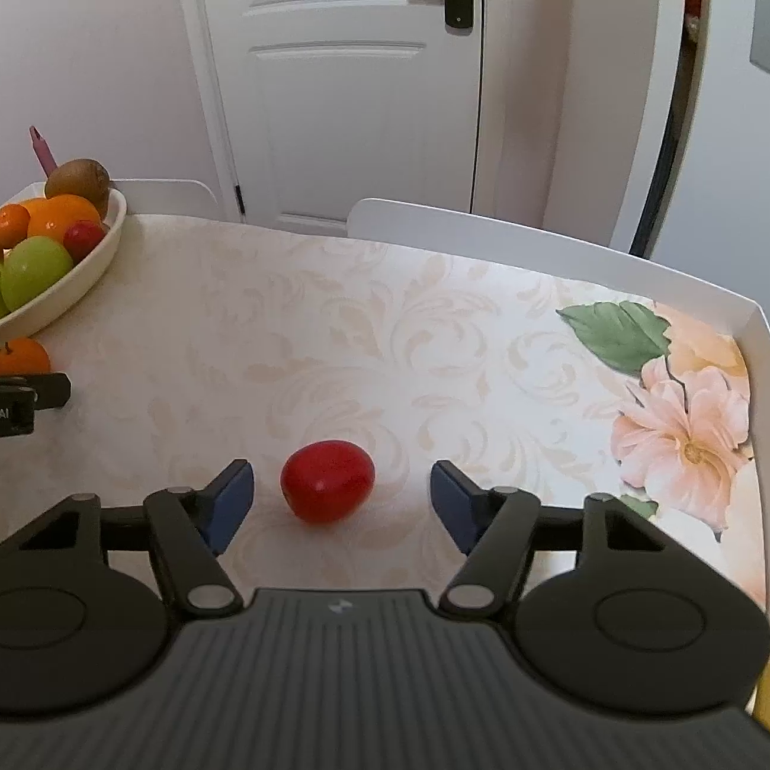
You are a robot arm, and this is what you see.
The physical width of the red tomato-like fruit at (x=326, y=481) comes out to 0.03 m.
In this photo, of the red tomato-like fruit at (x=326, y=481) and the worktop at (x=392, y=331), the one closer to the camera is the red tomato-like fruit.
